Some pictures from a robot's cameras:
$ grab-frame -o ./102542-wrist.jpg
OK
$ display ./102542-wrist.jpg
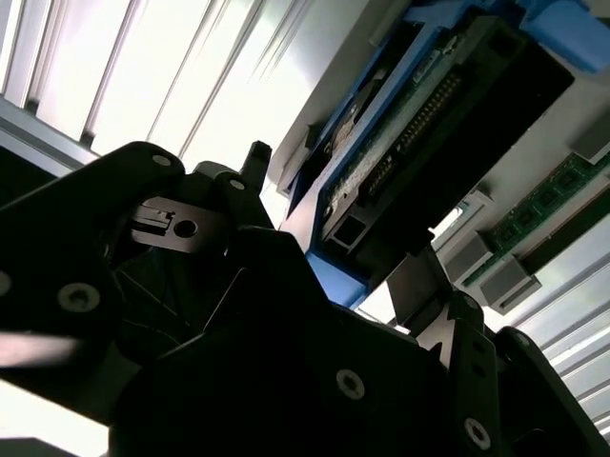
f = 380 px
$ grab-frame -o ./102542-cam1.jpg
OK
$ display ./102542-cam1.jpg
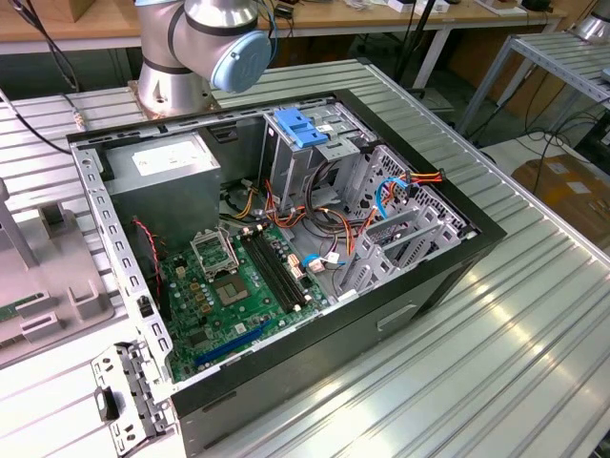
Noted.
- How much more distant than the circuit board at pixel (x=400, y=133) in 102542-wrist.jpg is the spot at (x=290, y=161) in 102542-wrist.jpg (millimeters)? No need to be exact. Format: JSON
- {"answer_mm": 143}
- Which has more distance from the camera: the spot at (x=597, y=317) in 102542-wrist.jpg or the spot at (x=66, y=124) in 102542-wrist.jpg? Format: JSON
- {"answer": "spot at (x=597, y=317) in 102542-wrist.jpg"}
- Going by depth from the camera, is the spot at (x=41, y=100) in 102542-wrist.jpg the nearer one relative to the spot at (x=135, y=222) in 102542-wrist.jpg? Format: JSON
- {"answer": false}
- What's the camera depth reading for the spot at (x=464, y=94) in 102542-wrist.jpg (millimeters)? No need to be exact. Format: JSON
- {"answer_mm": 84}
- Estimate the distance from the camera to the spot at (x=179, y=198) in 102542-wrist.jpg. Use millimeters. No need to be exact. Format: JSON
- {"answer_mm": 102}
